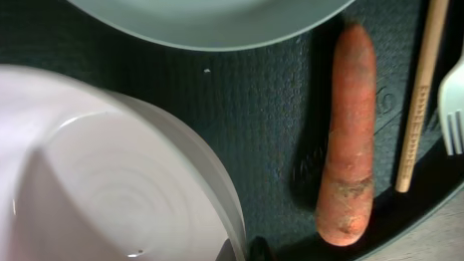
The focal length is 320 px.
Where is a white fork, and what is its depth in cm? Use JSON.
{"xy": [462, 85], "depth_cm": 17.9}
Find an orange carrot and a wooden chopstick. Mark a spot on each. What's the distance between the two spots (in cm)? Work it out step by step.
Orange carrot: at (347, 188), depth ~ 17.5 cm
Wooden chopstick: at (418, 109), depth ~ 18.3 cm
Gap in the image plane ~ 6.2 cm
Depth gap = 18.3 - 17.5 = 0.8 cm
Distance = sqrt(gap in the image plane**2 + depth gap**2) = sqrt(6.2**2 + 0.8**2) = 6.3 cm
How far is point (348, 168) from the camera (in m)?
0.17
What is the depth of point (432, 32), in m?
0.17
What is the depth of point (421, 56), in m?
0.17
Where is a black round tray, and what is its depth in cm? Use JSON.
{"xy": [250, 96], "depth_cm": 17.5}
